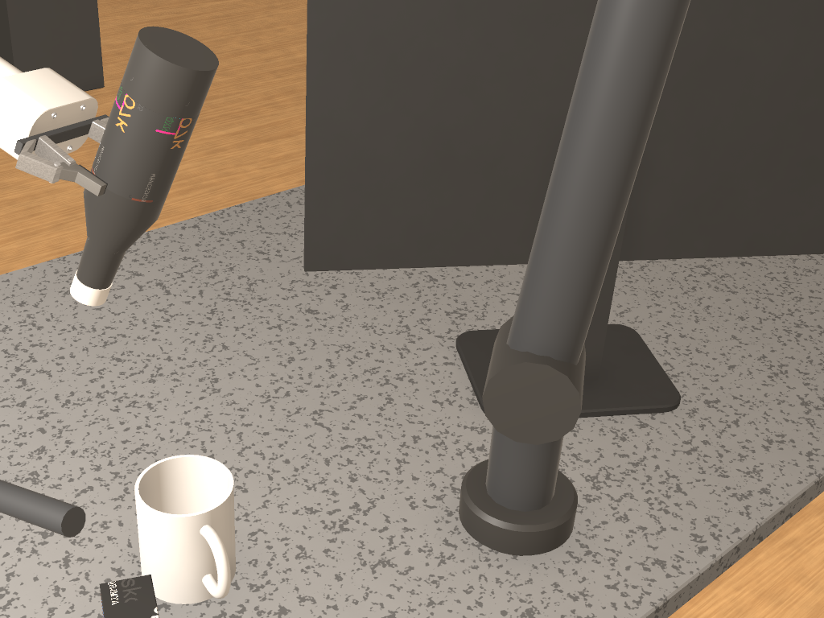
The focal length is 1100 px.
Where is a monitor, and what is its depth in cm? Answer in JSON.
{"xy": [486, 127], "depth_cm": 104.3}
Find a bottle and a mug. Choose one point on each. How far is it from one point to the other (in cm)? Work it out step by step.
Bottle: pixel (141, 150), depth ~ 80.0 cm
Mug: pixel (187, 537), depth ~ 84.9 cm
Offset in the image plane ~ 29.4 cm
Depth offset = 84.9 - 80.0 = 4.9 cm
Straight-line distance = sqrt(offset in the image plane**2 + depth offset**2) = sqrt(29.4**2 + 4.9**2) = 29.8 cm
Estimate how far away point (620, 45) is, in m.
0.745
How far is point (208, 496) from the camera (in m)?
0.920
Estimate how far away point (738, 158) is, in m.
1.112
